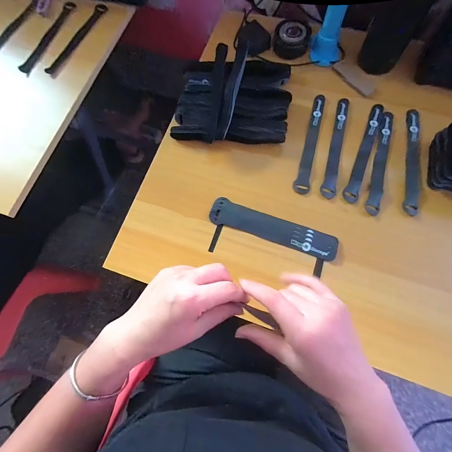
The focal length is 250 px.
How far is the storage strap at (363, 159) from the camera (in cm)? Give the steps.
Opposite edges: (377, 104), (348, 203)
Real span ≈ 17.4 cm
Apparent span = √((377 − 348)² + (203 − 104)²) = 103 px
Depth = focal length × real span / apparent span = 250 × 17.4 / 103 = 42.2 cm
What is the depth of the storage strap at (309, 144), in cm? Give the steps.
Opposite edges: (317, 95), (300, 194)
Real span ≈ 17.5 cm
Apparent span = √((317 − 300)² + (194 − 95)²) = 100 px
Depth = focal length × real span / apparent span = 250 × 17.5 / 100 = 43.8 cm
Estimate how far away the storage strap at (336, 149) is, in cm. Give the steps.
Opposite edges: (341, 99), (327, 198)
Real span ≈ 17.3 cm
Apparent span = √((341 − 327)² + (198 − 99)²) = 100 px
Depth = focal length × real span / apparent span = 250 × 17.3 / 100 = 43.2 cm
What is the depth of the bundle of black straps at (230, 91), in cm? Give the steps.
Opposite edges: (178, 100), (291, 100)
Real span ≈ 20.5 cm
Apparent span = 291 − 178 = 113 px
Depth = focal length × real span / apparent span = 250 × 20.5 / 113 = 45.4 cm
